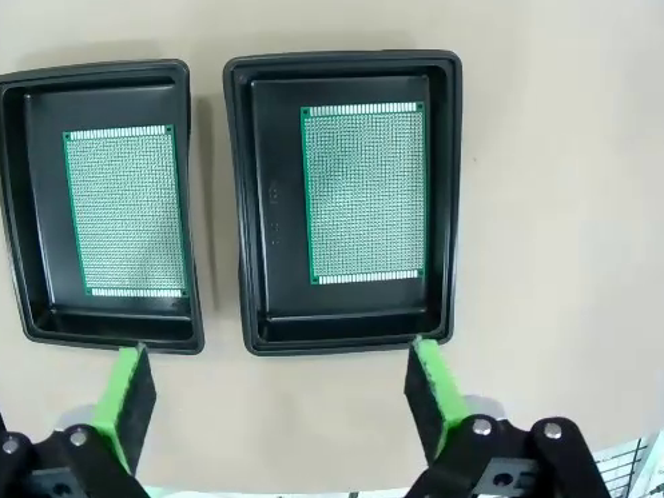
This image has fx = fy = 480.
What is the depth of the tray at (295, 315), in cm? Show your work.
Real size ≈ 13.5 cm
Edges: (239, 206), (457, 195)
Size in pixels = √((457 − 239)² + (206 − 195)²) = 218 px
Distance = focal length × real size ÷ size in pixels = 480 × 13.5 ÷ 218 = 29.7 cm
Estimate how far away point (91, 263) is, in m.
0.31
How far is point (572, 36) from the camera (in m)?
0.29
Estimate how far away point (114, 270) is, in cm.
31.6
